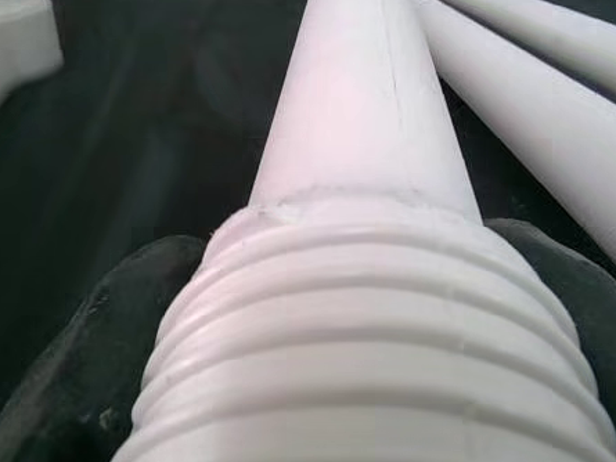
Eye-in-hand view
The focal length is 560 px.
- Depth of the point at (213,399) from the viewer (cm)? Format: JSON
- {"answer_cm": 5.6}
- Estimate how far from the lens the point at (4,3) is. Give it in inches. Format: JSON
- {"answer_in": 10.6}
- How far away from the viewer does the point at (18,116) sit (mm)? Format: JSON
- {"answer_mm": 266}
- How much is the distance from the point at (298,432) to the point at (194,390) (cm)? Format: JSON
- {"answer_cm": 1.2}
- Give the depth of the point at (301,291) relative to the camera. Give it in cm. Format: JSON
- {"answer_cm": 6.2}
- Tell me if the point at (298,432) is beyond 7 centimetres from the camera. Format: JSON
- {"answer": false}
